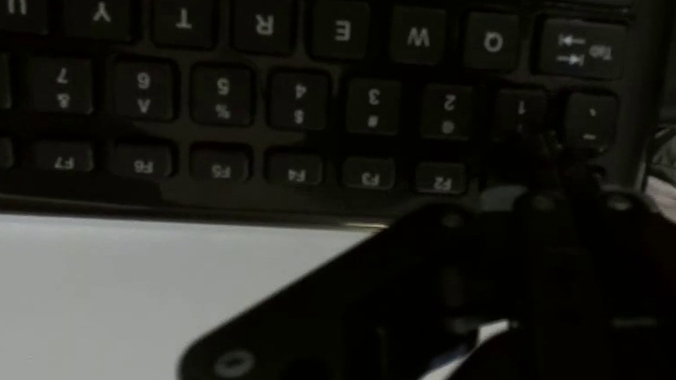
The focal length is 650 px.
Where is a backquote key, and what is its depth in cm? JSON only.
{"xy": [589, 120], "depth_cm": 17.1}
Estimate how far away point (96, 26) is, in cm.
15.5
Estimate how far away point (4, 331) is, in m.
0.191
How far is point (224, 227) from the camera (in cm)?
19.1
